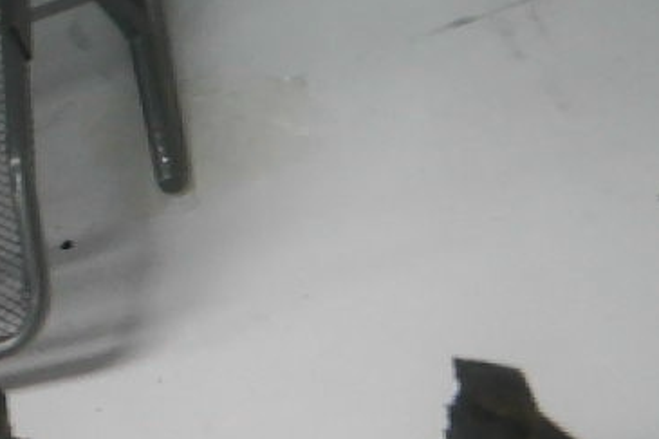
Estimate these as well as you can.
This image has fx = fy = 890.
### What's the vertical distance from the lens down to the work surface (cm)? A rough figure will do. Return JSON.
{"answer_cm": 26}

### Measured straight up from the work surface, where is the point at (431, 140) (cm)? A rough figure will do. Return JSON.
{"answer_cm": 0}

